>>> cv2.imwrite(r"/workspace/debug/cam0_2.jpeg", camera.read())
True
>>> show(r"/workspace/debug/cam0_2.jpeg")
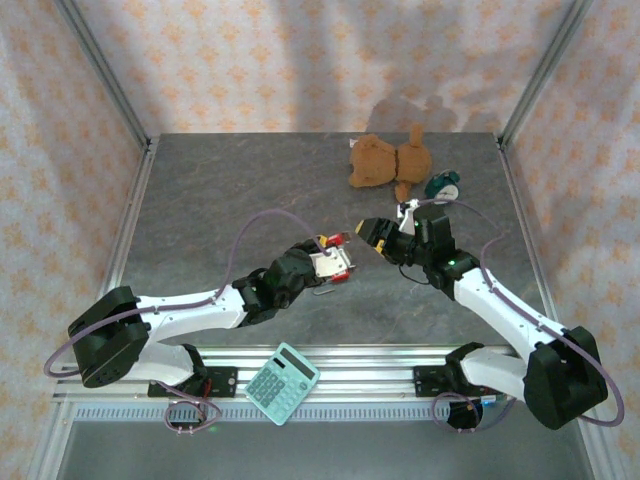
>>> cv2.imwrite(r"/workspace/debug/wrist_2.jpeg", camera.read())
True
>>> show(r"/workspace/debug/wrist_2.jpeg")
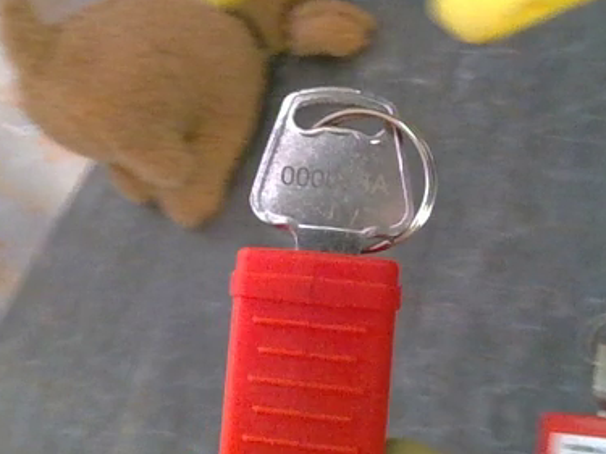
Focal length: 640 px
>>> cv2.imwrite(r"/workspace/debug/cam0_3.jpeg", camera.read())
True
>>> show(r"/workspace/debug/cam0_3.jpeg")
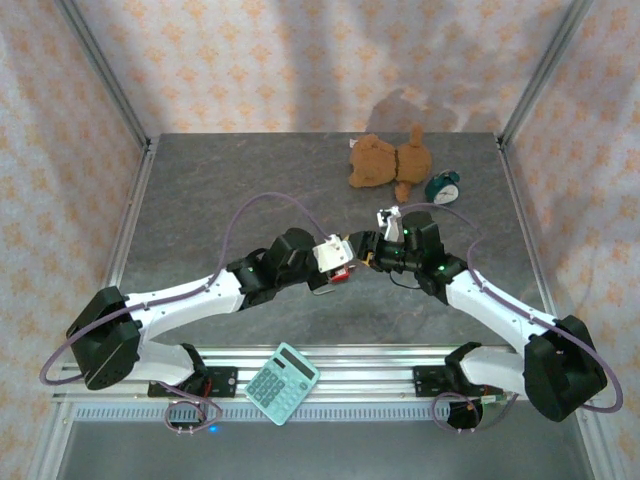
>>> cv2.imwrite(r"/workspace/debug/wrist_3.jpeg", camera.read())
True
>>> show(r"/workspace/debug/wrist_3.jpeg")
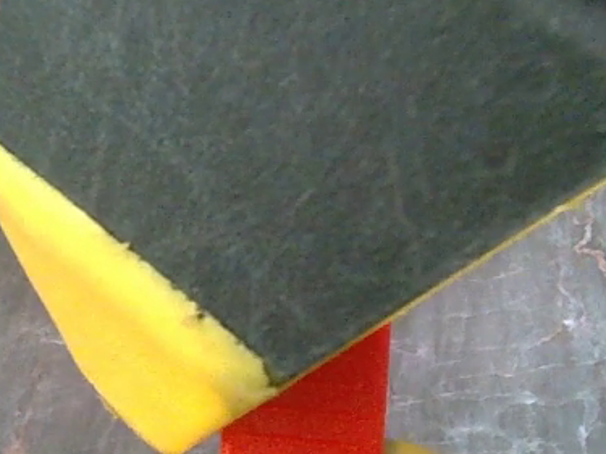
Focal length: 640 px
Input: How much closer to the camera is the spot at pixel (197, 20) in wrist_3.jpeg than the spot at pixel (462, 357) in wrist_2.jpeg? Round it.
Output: 21 cm
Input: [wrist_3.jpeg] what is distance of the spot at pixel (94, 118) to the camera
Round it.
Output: About 5 cm
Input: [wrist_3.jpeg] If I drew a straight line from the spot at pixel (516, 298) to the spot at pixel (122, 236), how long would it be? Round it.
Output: About 24 cm
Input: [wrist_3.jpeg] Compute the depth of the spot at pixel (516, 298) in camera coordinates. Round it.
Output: About 26 cm
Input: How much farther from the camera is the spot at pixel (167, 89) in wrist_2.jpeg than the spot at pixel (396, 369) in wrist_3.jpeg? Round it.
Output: 11 cm
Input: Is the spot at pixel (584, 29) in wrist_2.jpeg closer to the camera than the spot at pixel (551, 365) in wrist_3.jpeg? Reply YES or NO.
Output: NO
